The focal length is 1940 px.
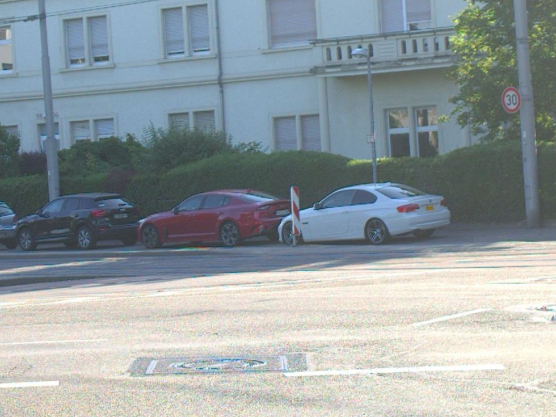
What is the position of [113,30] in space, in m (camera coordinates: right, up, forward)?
(-6.33, 6.79, 74.46)

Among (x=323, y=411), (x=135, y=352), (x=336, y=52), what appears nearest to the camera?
(x=323, y=411)

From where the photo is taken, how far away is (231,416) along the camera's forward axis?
37.8ft

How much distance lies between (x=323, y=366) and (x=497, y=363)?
48.9 inches

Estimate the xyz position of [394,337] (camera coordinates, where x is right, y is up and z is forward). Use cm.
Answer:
(96, -106, 1607)

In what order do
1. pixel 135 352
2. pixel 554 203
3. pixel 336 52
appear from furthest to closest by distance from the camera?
pixel 336 52 > pixel 554 203 > pixel 135 352

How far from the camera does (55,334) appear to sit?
57.1ft

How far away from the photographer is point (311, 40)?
231ft

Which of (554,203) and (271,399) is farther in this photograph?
(554,203)

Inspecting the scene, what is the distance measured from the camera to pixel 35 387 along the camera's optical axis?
13.1 metres

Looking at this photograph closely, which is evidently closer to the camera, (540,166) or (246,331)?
(246,331)

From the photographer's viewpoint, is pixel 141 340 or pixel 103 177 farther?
pixel 103 177

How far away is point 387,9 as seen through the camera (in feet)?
226

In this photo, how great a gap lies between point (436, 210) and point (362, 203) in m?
1.95

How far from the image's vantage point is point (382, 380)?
13069 millimetres

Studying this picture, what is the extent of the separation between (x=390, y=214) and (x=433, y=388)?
3238 cm

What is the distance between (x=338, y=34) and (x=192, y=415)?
58.8m

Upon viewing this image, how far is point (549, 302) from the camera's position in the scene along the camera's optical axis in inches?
736

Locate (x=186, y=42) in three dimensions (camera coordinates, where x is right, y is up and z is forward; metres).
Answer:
(-3.43, 6.20, 72.96)

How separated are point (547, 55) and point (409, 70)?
20.6m

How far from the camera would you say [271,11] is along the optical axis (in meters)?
71.1

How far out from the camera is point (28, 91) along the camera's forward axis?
76.1 m

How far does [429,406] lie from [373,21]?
58.0 m
